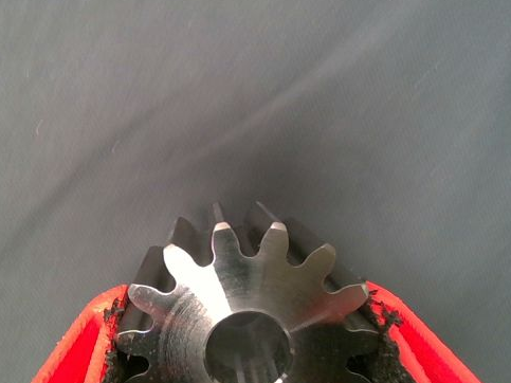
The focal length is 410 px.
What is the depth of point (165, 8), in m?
0.114
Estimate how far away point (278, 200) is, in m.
0.127
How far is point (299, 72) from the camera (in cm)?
12.1
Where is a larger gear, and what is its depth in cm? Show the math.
Pixel: (250, 339)
Opposite edges: (123, 330), (368, 324)
Size in the image = √((368 - 123)² + (330 - 324)²) = 245 px
True size ≈ 4.6 cm
Depth = focal length · true size / size in the image = 410 · 4.6 / 245 = 7.7 cm
